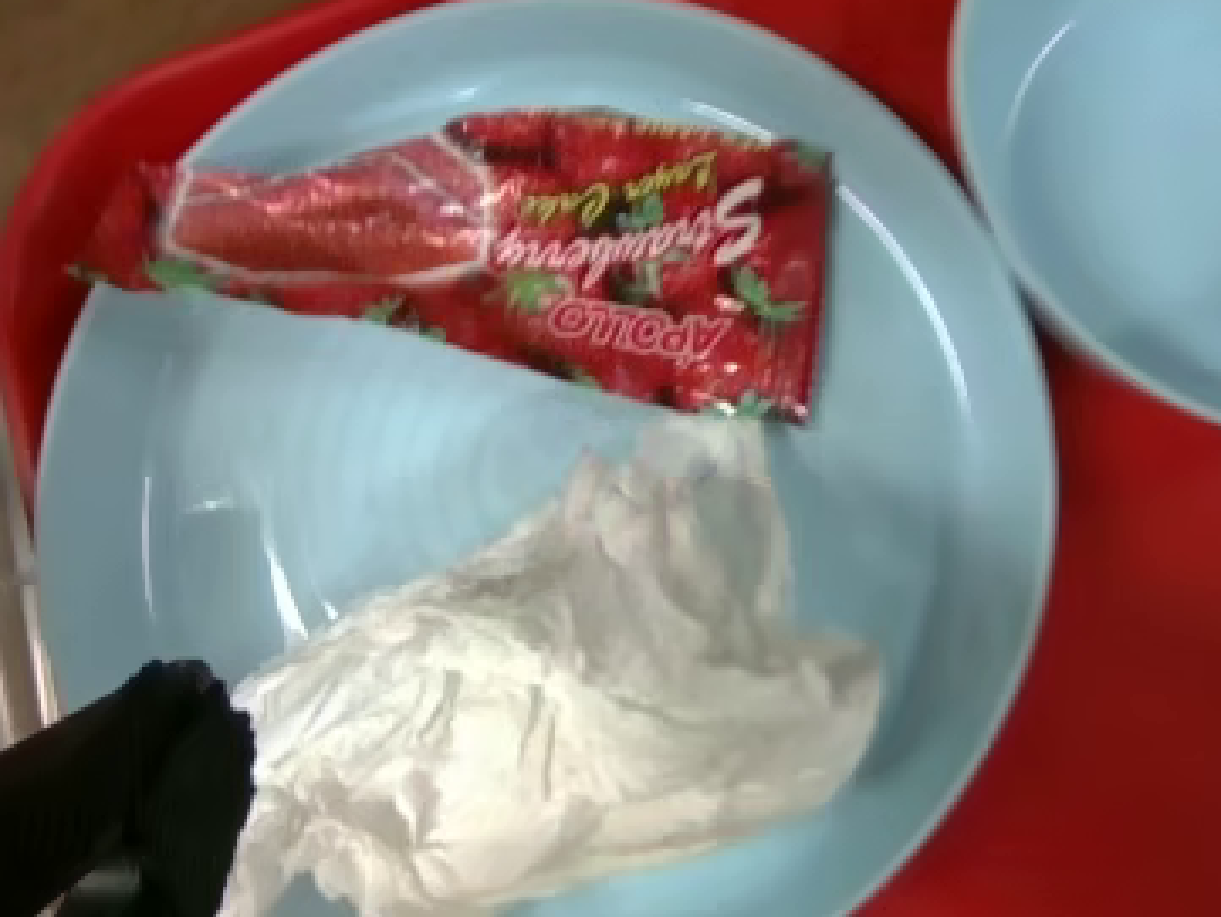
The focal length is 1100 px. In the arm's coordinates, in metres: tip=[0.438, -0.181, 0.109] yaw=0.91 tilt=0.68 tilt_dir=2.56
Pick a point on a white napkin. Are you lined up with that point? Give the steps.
White napkin: at (563, 715)
Going straight down, the gripper lands at: (797, 659)
Offset right in the picture ≈ -0.032 m
Offset up in the picture ≈ -0.007 m
Picture right, in the arm's axes = (cos(yaw), sin(yaw)) = (cos(0.91), sin(0.91)) = (0.614, 0.790)
Picture up, in the arm's axes = (-sin(yaw), cos(yaw)) = (-0.790, 0.614)
Move = offset right × picture right + offset up × picture up = -0.032 × (0.614, 0.790) + (-0.007) × (-0.790, 0.614) = (-0.014, -0.030) m
Goal = tip + move = (0.438, -0.181) + (-0.014, -0.030) = (0.424, -0.211) m
Distance to move = √((-0.014)² + (-0.030)²) = 0.033 m
Lined up (within 0.02 m)? 0.033 ≥ 0.02, so no
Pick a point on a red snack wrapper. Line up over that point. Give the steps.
Red snack wrapper: at (586, 241)
Going straight down, the gripper lands at: (797, 659)
Offset right in the picture ≈ -0.042 m
Offset up in the picture ≈ 0.075 m
Picture right, in the arm's axes = (cos(yaw), sin(yaw)) = (cos(0.91), sin(0.91)) = (0.614, 0.790)
Picture up, in the arm's axes = (-sin(yaw), cos(yaw)) = (-0.790, 0.614)
Move = offset right × picture right + offset up × picture up = -0.042 × (0.614, 0.790) + 0.075 × (-0.790, 0.614) = (-0.085, 0.013) m
Goal = tip + move = (0.438, -0.181) + (-0.085, 0.013) = (0.353, -0.168) m
Distance to move = √((-0.085)² + 0.013²) = 0.086 m
Lined up before the move (within 0.02 m)? 0.086 ≥ 0.02, so no
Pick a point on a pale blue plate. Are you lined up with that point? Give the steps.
Pale blue plate: at (285, 458)
Going straight down, the gripper lands at: (797, 659)
Offset right in the picture ≈ -0.103 m
Offset up in the picture ≈ 0.034 m
Picture right, in the arm's axes = (cos(yaw), sin(yaw)) = (cos(0.91), sin(0.91)) = (0.614, 0.790)
Picture up, in the arm's axes = (-sin(yaw), cos(yaw)) = (-0.790, 0.614)
Move = offset right × picture right + offset up × picture up = -0.103 × (0.614, 0.790) + 0.034 × (-0.790, 0.614) = (-0.090, -0.060) m
Goal = tip + move = (0.438, -0.181) + (-0.090, -0.060) = (0.348, -0.241) m
Distance to move = √((-0.090)² + (-0.060)²) = 0.108 m
Lined up (within 0.02 m)? 0.108 ≥ 0.02, so no
